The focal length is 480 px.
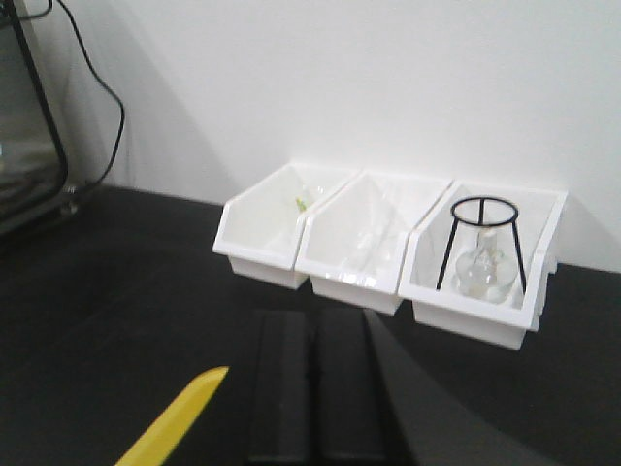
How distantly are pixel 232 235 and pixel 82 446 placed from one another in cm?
36.2

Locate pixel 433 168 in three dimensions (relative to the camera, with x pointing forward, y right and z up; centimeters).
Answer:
(76.3, 19.6, 8.0)

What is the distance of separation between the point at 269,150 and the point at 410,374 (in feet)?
2.821

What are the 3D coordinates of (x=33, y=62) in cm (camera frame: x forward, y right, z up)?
(98.7, -56.5, 31.9)

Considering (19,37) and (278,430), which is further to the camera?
(19,37)

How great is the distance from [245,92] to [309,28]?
0.186m

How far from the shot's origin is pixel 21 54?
3.184ft

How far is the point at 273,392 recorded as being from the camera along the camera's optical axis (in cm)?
8.3

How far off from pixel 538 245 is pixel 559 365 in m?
0.136

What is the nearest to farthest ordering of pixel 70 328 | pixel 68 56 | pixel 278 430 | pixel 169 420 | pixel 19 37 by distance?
pixel 278 430 < pixel 169 420 < pixel 70 328 < pixel 19 37 < pixel 68 56

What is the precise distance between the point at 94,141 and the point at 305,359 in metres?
1.267

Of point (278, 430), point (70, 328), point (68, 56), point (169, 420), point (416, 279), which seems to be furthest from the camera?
point (68, 56)

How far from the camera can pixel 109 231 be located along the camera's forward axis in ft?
3.336

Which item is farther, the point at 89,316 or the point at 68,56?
the point at 68,56

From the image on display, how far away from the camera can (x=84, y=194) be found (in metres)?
1.159

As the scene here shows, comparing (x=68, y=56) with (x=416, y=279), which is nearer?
(x=416, y=279)

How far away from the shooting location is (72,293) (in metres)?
0.810

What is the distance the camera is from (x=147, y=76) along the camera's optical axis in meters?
1.011

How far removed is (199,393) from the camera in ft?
1.776

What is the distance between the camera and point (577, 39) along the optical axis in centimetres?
58.8

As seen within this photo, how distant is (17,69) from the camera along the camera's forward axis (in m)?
0.973

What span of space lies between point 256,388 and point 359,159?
76.2 cm

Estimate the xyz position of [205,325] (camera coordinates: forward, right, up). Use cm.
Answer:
(68.7, -15.0, -15.4)
